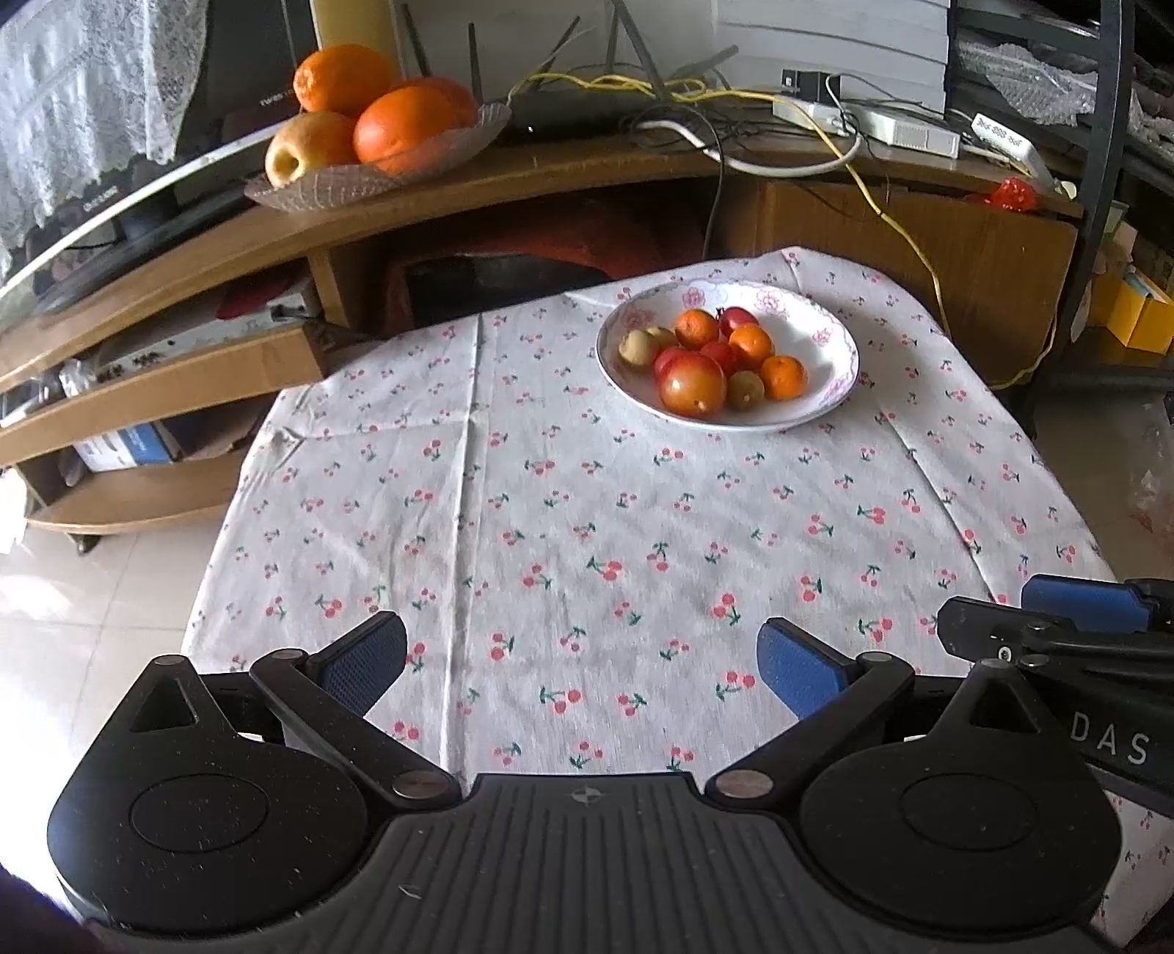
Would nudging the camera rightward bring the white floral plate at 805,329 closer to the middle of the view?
Yes
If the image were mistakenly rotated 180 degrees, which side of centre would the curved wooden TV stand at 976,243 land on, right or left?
Left
